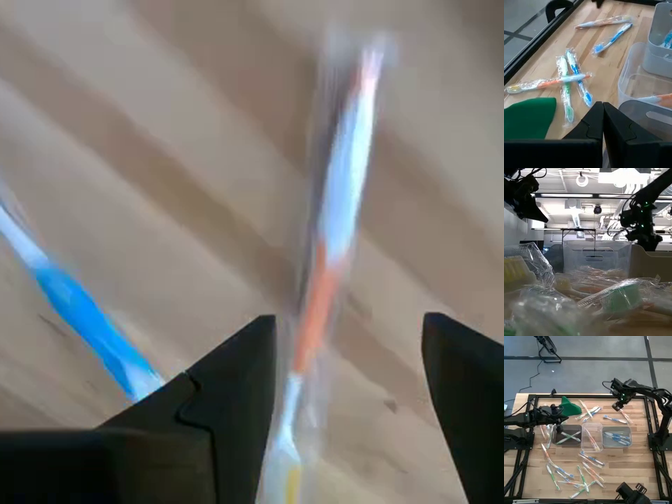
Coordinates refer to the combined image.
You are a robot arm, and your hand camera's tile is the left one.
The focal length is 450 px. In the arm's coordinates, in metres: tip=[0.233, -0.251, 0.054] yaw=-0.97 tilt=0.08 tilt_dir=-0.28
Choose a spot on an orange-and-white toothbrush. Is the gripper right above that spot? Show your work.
Orange-and-white toothbrush: at (331, 240)
Where the gripper would land: (330, 246)
Error right in the picture ≈ 0.000 m
Error up in the picture ≈ 0.002 m
Picture right, in the arm's axes = (cos(yaw), sin(yaw)) = (cos(-0.97), sin(-0.97)) = (0.565, -0.825)
Picture up, in the arm's axes = (-sin(yaw), cos(yaw)) = (0.825, 0.565)
Move = error right × picture right + error up × picture up = 0.000 × (0.565, -0.825) + 0.002 × (0.825, 0.565) = (0.002, 0.001) m
Target = tip + move = (0.233, -0.251) + (0.002, 0.001) = (0.235, -0.250) m
Distance to move = √(0.002² + 0.001²) = 0.002 m
Lined up (within 0.02 m)? 0.002 < 0.02, so yes
